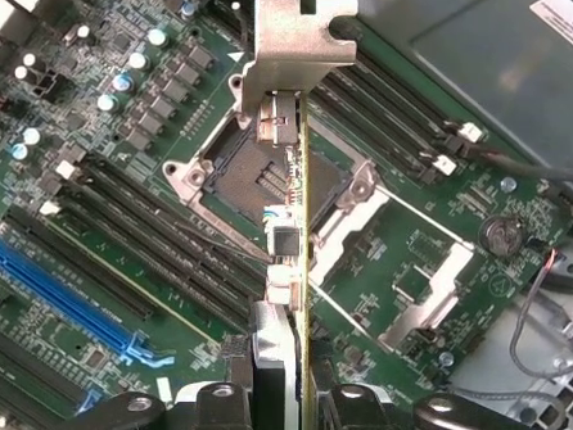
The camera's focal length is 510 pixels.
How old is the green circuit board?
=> Can't tell from the photo.
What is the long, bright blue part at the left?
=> Slot
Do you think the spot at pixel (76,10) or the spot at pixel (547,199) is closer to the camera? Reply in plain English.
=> Going with the spot at pixel (76,10).
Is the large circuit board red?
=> No, it's green.
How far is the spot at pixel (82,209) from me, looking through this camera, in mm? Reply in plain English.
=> Roughly 251mm.
